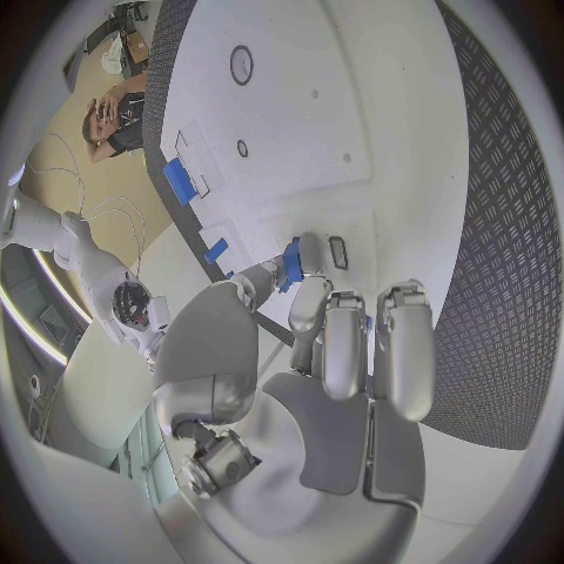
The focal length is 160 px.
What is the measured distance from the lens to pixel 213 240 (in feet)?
0.888

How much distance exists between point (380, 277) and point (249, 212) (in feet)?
0.447

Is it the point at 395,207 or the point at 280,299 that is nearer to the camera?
the point at 395,207

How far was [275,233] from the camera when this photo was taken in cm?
15.2

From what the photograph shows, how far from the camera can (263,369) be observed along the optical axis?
113.7 cm

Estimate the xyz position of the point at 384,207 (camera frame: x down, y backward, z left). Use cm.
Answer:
(-3.5, -7.5, -5.5)

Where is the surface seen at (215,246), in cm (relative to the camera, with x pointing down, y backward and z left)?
(-4.6, -22.2, 10.3)

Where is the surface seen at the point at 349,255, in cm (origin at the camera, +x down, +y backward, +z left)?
(-1.7, -10.8, -4.6)

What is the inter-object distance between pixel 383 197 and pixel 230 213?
177 millimetres

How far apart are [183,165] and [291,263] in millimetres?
198

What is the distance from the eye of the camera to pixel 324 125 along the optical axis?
0.064 meters

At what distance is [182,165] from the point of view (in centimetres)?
17.6

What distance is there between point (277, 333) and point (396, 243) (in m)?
0.433

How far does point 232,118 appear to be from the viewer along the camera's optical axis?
0.095m

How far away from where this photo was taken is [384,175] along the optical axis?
0.214ft

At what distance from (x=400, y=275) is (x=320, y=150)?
0.082 meters

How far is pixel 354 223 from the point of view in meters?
0.092

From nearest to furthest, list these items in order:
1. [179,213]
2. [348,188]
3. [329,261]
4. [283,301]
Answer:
[348,188]
[329,261]
[283,301]
[179,213]

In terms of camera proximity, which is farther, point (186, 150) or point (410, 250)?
point (186, 150)

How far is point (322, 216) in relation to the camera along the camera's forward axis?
0.347ft

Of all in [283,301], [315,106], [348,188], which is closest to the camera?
[315,106]

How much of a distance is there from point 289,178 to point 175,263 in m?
1.547

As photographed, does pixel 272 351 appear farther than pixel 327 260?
Yes
